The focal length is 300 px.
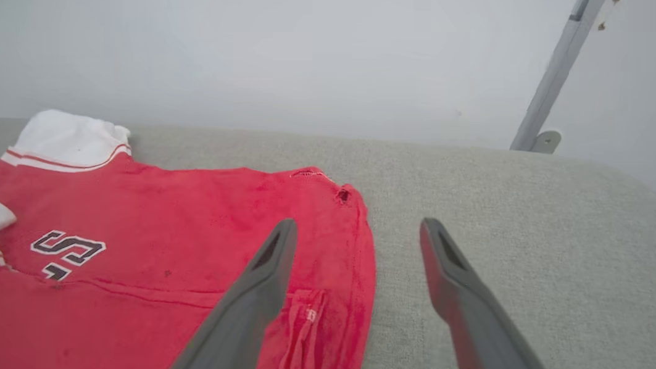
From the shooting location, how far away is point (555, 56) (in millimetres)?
411

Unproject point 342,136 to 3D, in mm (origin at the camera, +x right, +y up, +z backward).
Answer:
(27, 88, -552)

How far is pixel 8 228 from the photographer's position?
0.292 meters

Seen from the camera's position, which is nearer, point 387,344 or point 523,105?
point 387,344

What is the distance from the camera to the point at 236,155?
0.355m

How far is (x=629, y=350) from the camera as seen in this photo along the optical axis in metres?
0.192

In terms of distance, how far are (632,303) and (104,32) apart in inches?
27.96

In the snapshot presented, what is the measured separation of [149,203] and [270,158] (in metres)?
0.125

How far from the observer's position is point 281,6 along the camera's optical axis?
408 mm

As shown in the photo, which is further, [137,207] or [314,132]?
[314,132]

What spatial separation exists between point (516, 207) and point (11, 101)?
86.6 cm

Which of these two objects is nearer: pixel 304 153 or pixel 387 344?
pixel 387 344

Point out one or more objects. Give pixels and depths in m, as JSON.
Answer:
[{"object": "pale wall", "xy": [328, 33], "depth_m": 0.426}, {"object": "grey pole", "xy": [565, 45], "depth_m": 0.398}]

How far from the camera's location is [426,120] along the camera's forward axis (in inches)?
19.91

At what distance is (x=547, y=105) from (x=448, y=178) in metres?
0.301

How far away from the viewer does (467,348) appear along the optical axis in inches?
2.65

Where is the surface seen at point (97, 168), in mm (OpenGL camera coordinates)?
(-250, 17, -342)

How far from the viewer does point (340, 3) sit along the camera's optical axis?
1.293 ft
